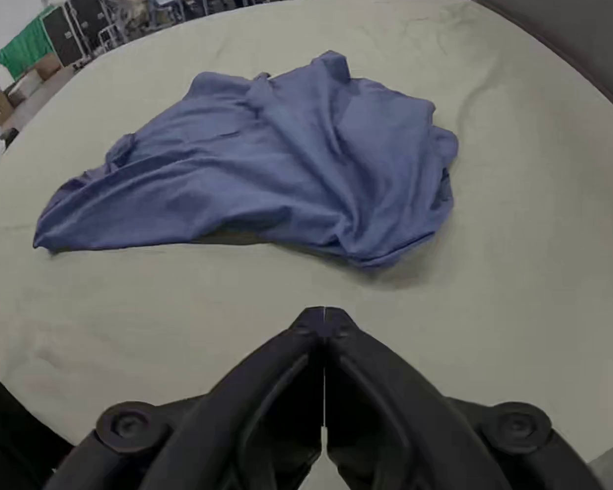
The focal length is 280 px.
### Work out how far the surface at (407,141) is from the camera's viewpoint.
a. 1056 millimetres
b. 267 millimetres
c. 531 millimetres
b.

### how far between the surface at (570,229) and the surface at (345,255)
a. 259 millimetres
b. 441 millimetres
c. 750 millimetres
a.

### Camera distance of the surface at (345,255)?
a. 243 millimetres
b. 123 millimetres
a.

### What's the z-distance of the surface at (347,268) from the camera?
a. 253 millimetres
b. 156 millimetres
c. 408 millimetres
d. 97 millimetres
a.

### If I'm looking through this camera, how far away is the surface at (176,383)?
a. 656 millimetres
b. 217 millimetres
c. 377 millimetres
b.

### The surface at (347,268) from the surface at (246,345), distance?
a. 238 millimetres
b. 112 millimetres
b.

